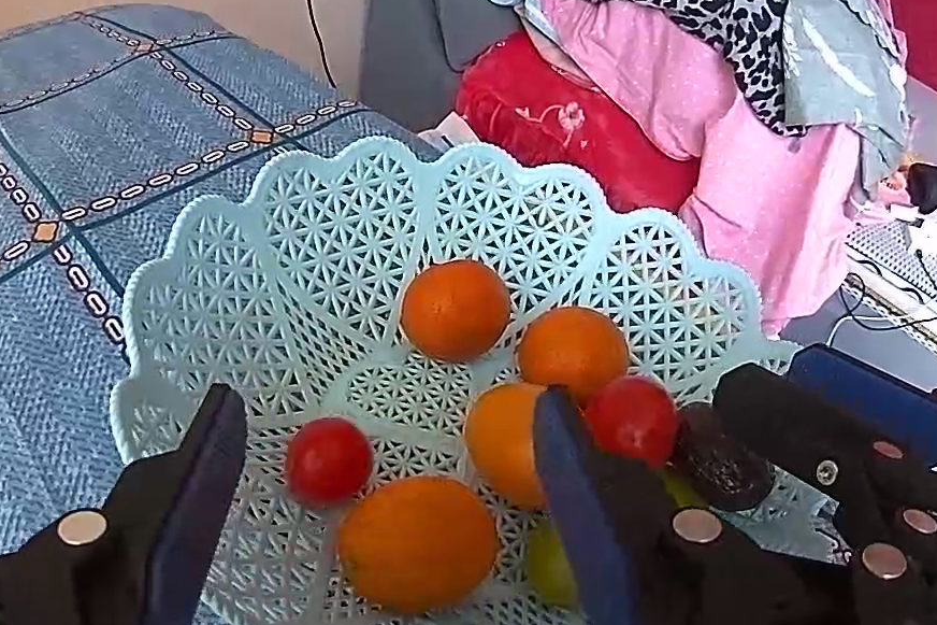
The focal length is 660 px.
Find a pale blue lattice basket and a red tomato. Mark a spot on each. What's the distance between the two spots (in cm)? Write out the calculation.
Pale blue lattice basket: pixel (274, 293), depth ≈ 22.6 cm
Red tomato: pixel (328, 463), depth ≈ 17.7 cm
Gap across the image ≈ 4.9 cm
Depth gap = 22.6 − 17.7 = 4.9 cm
Straight-line distance = √(gap across the image² + depth gap²) = √(4.9² + 4.9²) = 6.9 cm
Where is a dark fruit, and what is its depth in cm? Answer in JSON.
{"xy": [716, 463], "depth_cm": 15.6}
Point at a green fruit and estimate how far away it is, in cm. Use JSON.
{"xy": [543, 565], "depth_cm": 16.0}
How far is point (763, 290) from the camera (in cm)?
102.4
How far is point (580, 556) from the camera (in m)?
0.086
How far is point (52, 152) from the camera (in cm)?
30.4
